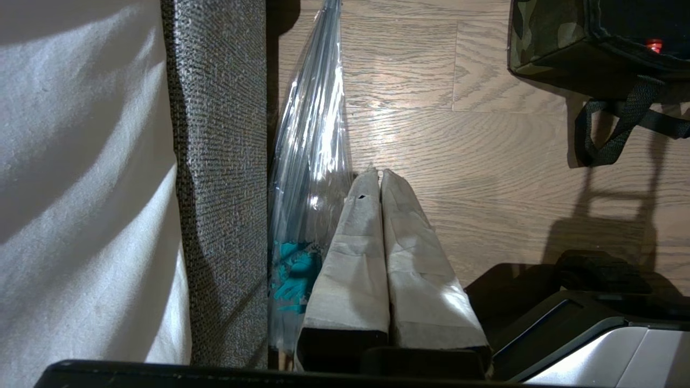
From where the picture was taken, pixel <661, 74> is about 384 mm away.
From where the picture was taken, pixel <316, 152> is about 488 mm away.
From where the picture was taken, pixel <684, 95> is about 466 mm away.
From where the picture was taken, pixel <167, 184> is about 213 mm away.
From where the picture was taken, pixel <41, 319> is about 129 mm away.
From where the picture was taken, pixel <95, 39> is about 149 mm away.
